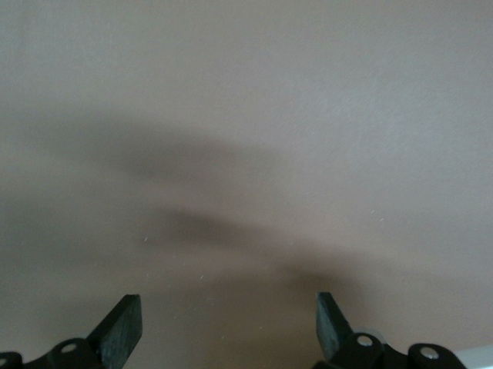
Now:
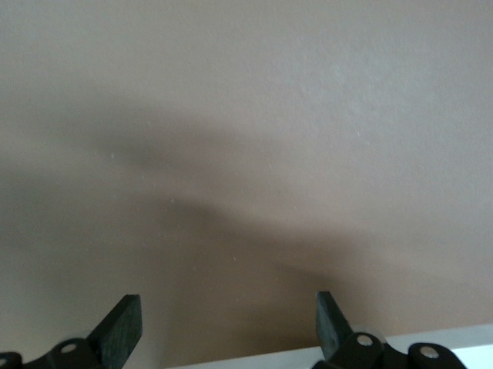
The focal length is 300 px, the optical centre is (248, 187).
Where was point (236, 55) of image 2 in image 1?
[256, 150]
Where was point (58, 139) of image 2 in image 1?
[94, 227]
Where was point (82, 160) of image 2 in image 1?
[117, 244]
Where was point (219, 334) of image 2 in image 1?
out of view
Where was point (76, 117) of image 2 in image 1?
[111, 207]
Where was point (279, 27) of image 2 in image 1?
[294, 124]
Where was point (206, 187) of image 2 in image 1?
[231, 265]
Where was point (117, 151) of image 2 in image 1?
[148, 236]
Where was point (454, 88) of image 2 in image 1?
[457, 170]
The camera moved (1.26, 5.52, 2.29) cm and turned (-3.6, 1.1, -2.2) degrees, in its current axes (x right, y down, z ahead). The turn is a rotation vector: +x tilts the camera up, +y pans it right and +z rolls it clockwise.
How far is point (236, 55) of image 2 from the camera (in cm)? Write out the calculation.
Same point in image 1: (256, 150)
Lens distortion: small
Without the rotation = (256, 150) rotated by (3.6, -1.1, 2.2) degrees = (252, 131)
Disparity in y = 131 - 55 = 76 px
Pixels from centre = 131 - 187 = -56 px
Depth = (focal length × move down - pixels from centre × move ahead) / disparity = (300 × 5.52 - (-56) × 2.29) / 76 = (1656 - (-128.24)) / 76 = 1784.24 / 76 = 23.5 cm
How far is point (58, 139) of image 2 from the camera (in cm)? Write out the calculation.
Same point in image 1: (94, 227)
Lens distortion: small
Without the rotation = (94, 227) rotated by (3.6, -1.1, 2.2) degrees = (86, 202)
Disparity in y = 202 - 139 = 63 px
Pixels from centre = 202 - 187 = 15 px
Depth = (focal length × move down - pixels from centre × move ahead) / disparity = (300 × 5.52 - 15 × 2.29) / 63 = (1656 - 34.35) / 63 = 1621.65 / 63 = 25.7 cm
